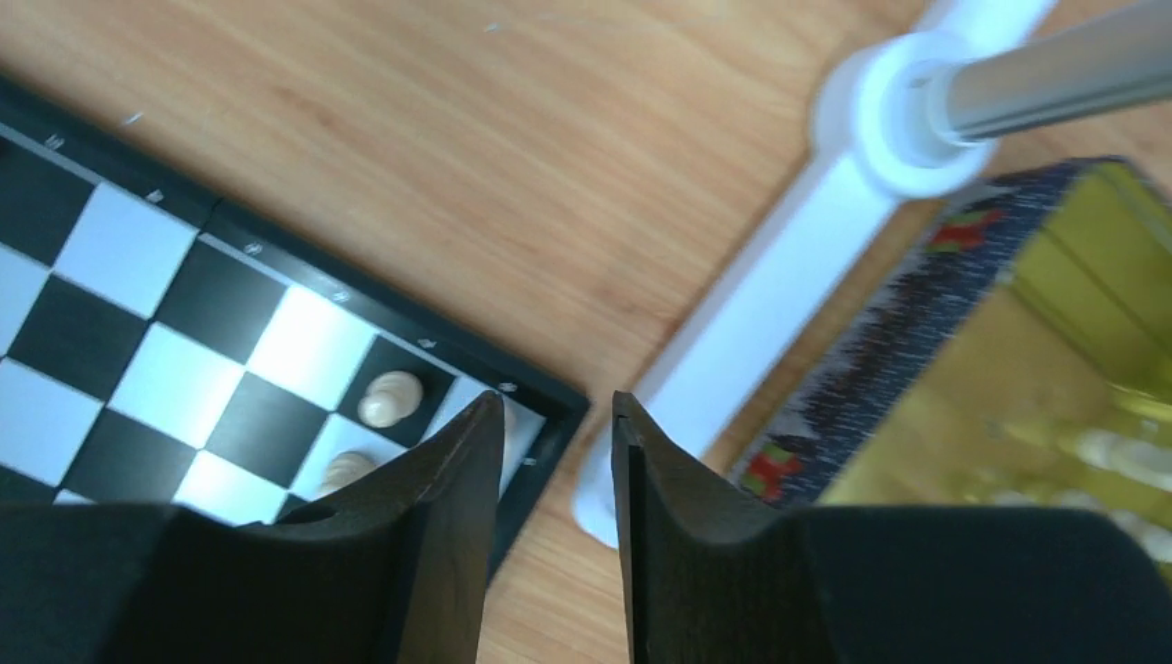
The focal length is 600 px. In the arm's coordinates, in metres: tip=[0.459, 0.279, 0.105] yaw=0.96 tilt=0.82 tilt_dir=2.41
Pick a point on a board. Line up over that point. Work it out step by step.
Board: at (201, 339)
Where the gripper would land: (540, 374)
Gap right in the picture ≈ -0.112 m
Gap up in the picture ≈ 0.012 m
Picture right, in the arm's axes = (cos(yaw), sin(yaw)) = (cos(0.96), sin(0.96)) = (0.574, 0.819)
Picture up, in the arm's axes = (-sin(yaw), cos(yaw)) = (-0.819, 0.574)
Move = gap right * picture right + gap up * picture up = -0.112 * (0.574, 0.819) + 0.012 * (-0.819, 0.574) = (-0.074, -0.085) m
Target = tip + move = (0.459, 0.279) + (-0.074, -0.085) = (0.385, 0.194) m
Distance to move = sqrt((-0.074)^2 + (-0.085)^2) = 0.113 m
Already lined up (within 0.02 m)? 0.113 >= 0.02, so no
